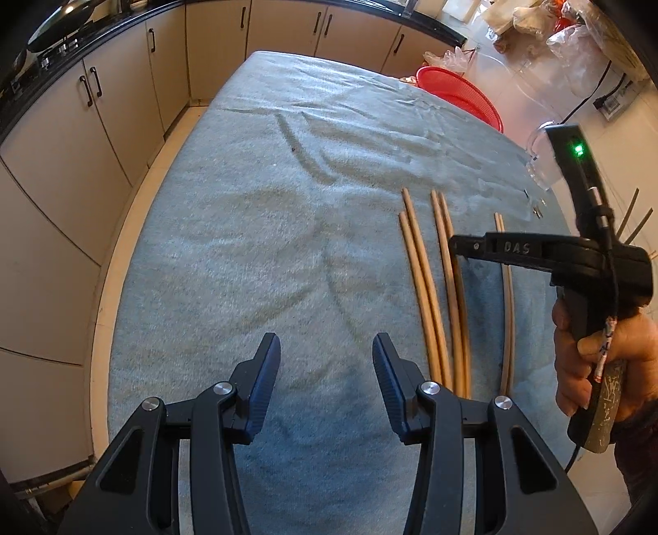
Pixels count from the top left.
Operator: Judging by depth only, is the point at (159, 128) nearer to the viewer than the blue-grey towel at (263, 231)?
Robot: no
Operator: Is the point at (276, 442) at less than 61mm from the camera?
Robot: no
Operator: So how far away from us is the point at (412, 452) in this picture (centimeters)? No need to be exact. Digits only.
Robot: 15
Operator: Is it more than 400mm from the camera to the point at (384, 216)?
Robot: no
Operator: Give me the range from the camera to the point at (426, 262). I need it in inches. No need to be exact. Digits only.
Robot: 8
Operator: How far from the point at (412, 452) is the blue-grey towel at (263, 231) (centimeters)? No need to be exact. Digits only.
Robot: 20
